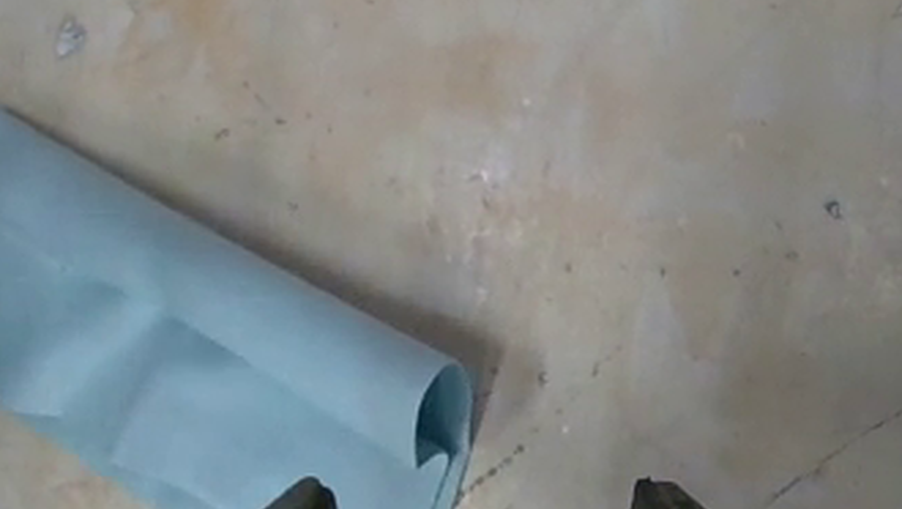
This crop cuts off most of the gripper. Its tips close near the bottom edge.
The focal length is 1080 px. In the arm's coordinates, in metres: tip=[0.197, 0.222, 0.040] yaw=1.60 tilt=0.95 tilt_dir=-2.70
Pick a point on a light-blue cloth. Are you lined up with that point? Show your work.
Light-blue cloth: at (162, 351)
Going straight down, the gripper lands at: (584, 471)
Error right in the image ≈ -0.092 m
Error up in the image ≈ 0.018 m
Image right, in the arm's axes = (cos(yaw), sin(yaw)) = (cos(1.60), sin(1.60)) = (-0.029, 1.000)
Image up, in the arm's axes = (-sin(yaw), cos(yaw)) = (-1.000, -0.029)
Move = error right × image right + error up × image up = -0.092 × (-0.029, 1.000) + 0.018 × (-1.000, -0.029) = (-0.015, -0.093) m
Target = tip + move = (0.197, 0.222) + (-0.015, -0.093) = (0.182, 0.129) m
Length of the move = √((-0.015)² + (-0.093)²) = 0.094 m
Lined up (within 0.02 m)? 0.094 ≥ 0.02, so no
